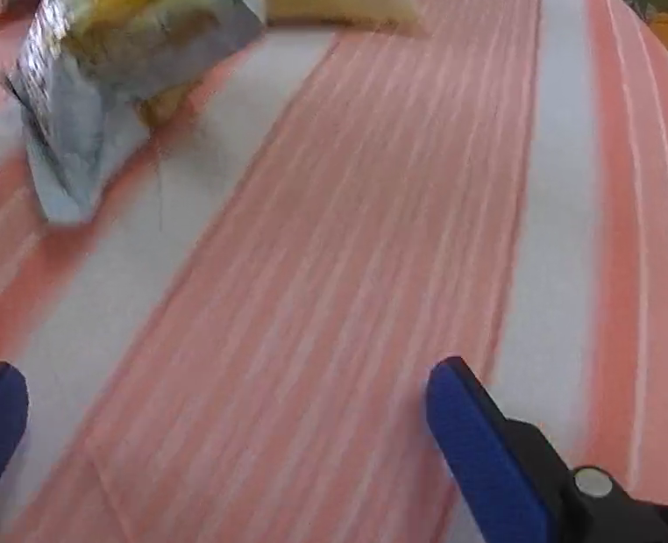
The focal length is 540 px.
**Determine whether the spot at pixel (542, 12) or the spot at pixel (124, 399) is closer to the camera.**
The spot at pixel (124, 399)

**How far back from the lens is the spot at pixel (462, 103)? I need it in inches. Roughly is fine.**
7 inches

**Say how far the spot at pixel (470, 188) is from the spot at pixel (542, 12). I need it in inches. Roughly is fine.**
6 inches

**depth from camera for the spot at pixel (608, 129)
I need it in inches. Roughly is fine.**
8 inches

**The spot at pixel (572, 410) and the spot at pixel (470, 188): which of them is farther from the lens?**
The spot at pixel (470, 188)

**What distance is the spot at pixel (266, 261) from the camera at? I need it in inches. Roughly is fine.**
6 inches

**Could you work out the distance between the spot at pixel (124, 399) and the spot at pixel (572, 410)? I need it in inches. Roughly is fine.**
4 inches

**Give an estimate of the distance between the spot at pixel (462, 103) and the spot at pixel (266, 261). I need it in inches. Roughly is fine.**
4 inches

